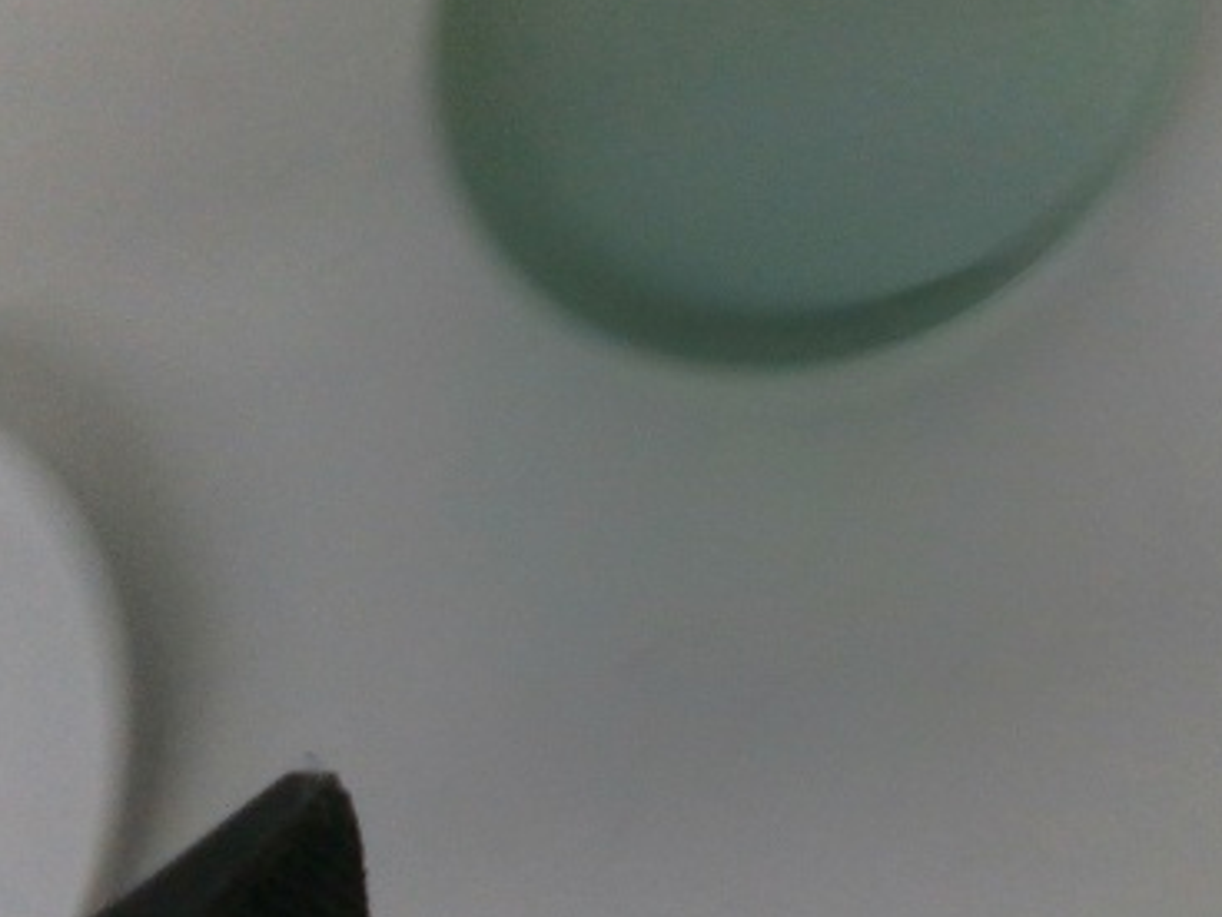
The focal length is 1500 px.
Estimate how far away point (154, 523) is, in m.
0.391
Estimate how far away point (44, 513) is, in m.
0.398
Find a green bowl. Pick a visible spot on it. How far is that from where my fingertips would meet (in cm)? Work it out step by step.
Where the fingertips would meet: at (808, 904), depth ≈ 11.9 cm
Green bowl: at (821, 107), depth ≈ 36.9 cm
Forward = object depth − fingertip depth = 36.9 − 11.9 = 25.0 cm
Right of the fingertips ≈ 1.9 cm
Down from the fingertips ≈ -12.8 cm
Straight-line distance = √(forward² + right² + down²) = √(25.0² + 1.9² + (-12.8)²) = 28.2 cm
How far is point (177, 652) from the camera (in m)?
0.380
